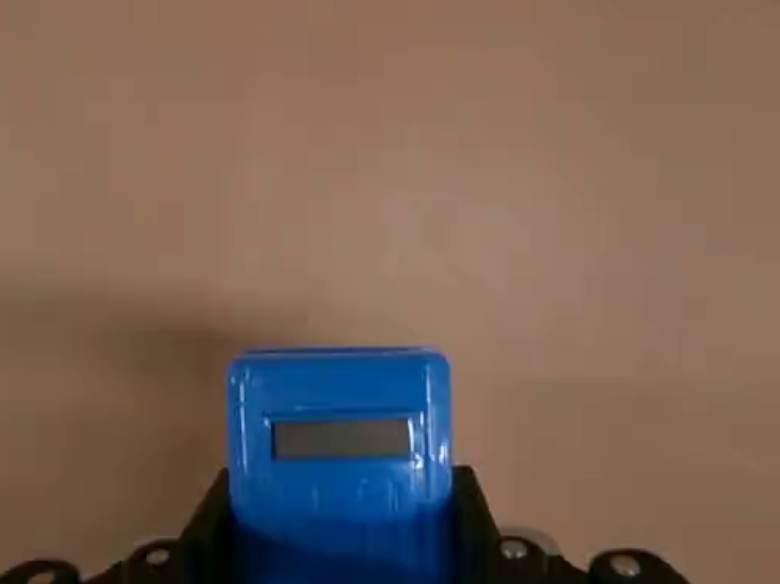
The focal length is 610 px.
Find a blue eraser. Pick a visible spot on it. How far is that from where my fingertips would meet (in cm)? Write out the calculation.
Where the fingertips would meet: at (352, 488), depth: about 15.6 cm
Blue eraser: at (340, 438), depth: about 13.2 cm
Ahead = object depth - fingertip depth = 13.2 - 15.6 = -2.4 cm
Right of the fingertips: about -0.1 cm
Down from the fingertips: about -1.9 cm
Straight-line distance = sqrt(ahead^2 + right^2 + down^2) = sqrt((-2.4)^2 + (-0.1)^2 + (-1.9)^2) = 3.1 cm
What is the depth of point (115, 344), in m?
0.294
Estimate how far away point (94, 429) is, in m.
0.293
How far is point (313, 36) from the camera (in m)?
0.307
